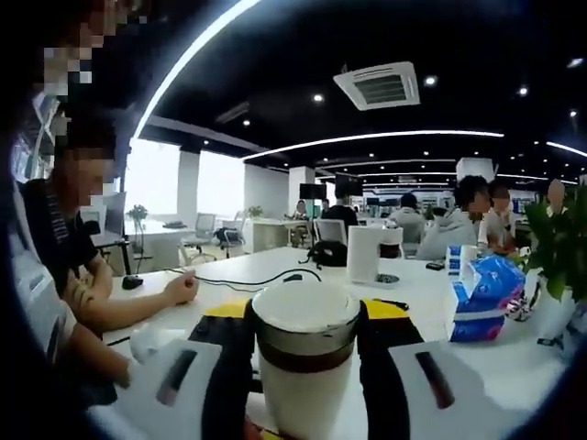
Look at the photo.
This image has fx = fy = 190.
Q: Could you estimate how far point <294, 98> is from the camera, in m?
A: 2.93 meters
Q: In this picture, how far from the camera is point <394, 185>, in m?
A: 5.38 meters
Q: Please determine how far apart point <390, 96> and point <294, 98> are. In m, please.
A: 1.62 meters
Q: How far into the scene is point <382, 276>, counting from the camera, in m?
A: 0.69 meters
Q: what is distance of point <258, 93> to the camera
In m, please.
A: 2.76 meters
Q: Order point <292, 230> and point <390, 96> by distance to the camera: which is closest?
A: point <390, 96>
